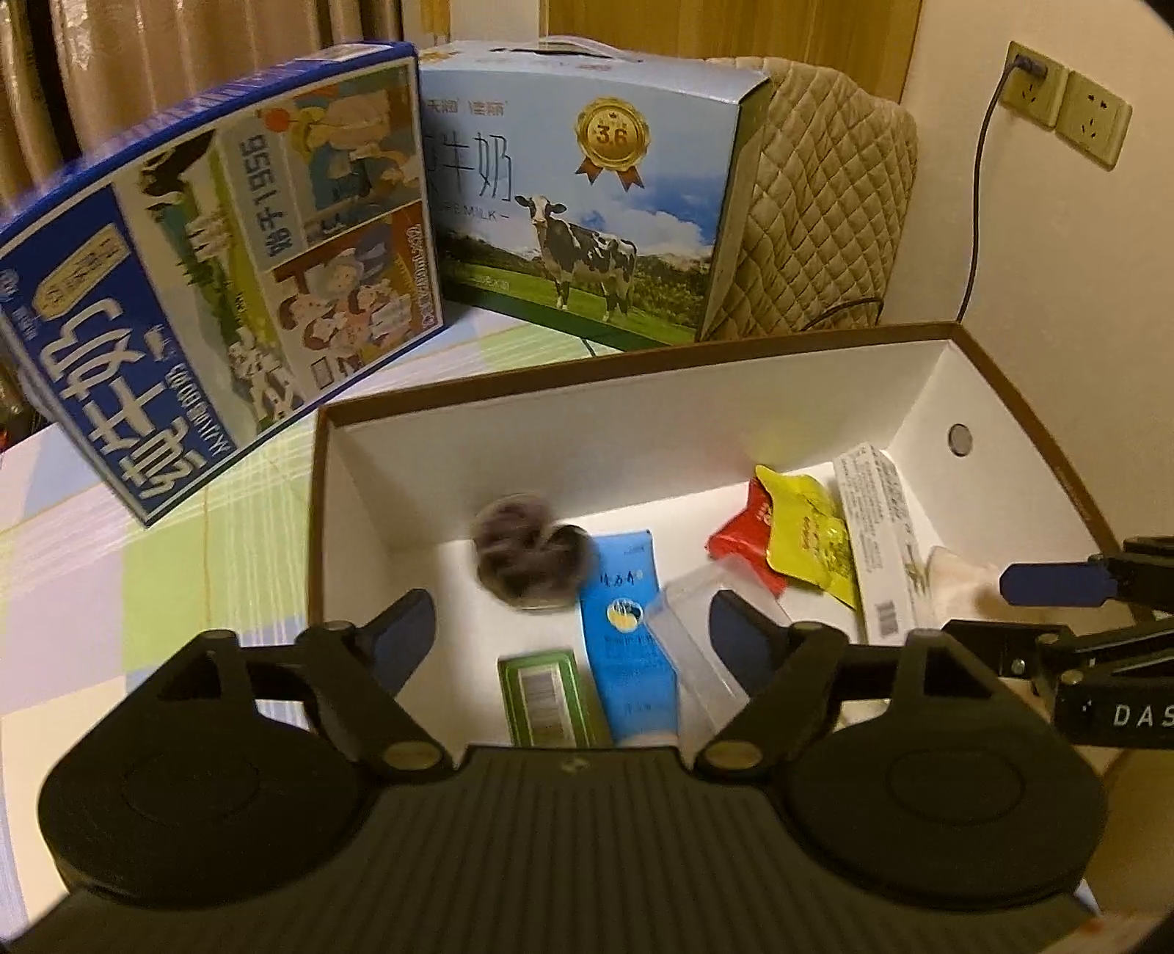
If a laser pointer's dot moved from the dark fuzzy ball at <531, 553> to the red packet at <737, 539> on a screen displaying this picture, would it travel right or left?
right

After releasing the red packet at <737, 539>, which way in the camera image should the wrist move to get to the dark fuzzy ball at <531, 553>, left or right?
left

